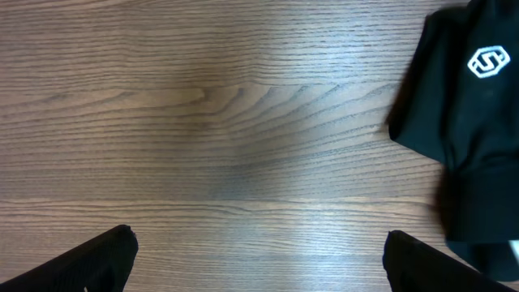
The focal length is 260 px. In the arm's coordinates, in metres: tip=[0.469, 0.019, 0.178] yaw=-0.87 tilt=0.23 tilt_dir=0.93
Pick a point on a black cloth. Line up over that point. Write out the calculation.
Black cloth: at (455, 122)
Going straight down, the gripper lands at: (268, 138)
Error right in the image ≈ 0.180 m
Error up in the image ≈ 0.021 m
Image right, in the arm's axes = (cos(yaw), sin(yaw)) = (cos(-0.87), sin(-0.87)) = (0.645, -0.764)
Image up, in the arm's axes = (-sin(yaw), cos(yaw)) = (0.764, 0.645)
Move = error right × image right + error up × image up = 0.180 × (0.645, -0.764) + 0.021 × (0.764, 0.645) = (0.132, -0.124) m
Target = tip + move = (0.469, 0.019) + (0.132, -0.124) = (0.601, -0.105) m
Length of the move = √(0.132² + (-0.124)²) = 0.181 m
Already lined up (within 0.02 m)? 0.181 ≥ 0.02, so no
